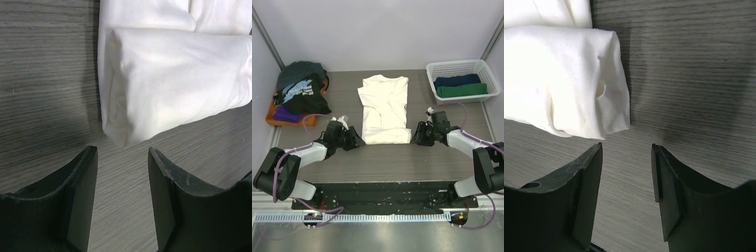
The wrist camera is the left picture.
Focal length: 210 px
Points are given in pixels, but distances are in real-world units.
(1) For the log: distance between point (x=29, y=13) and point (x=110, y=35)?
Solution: Roughly 0.048 meters
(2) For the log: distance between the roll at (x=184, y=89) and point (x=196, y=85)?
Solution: Roughly 0.015 meters
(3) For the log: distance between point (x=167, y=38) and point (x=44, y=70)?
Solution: Roughly 0.087 meters
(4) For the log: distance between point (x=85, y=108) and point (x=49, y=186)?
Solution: Roughly 0.077 meters
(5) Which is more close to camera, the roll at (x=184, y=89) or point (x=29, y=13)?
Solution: Point (x=29, y=13)
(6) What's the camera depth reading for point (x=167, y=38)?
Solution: Roughly 0.148 meters
